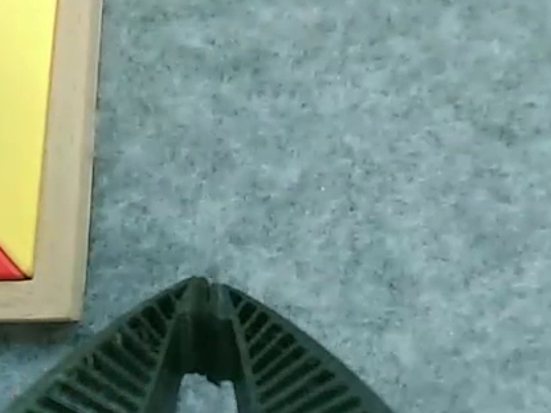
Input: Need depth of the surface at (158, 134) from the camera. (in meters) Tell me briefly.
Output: In this image, the depth of the surface at (158, 134) is roughly 0.160 meters.
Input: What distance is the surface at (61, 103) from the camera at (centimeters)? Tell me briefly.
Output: Along the camera's viewing axis, the surface at (61, 103) is 15.5 centimeters out.
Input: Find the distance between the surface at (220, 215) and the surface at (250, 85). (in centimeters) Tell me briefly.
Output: The distance of the surface at (220, 215) from the surface at (250, 85) is about 3.7 centimeters.
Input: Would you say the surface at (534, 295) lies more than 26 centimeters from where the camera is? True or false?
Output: False
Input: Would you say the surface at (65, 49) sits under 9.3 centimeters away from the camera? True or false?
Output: False
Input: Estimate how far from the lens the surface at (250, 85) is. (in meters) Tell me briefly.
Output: In this image, the depth of the surface at (250, 85) is roughly 0.161 meters.
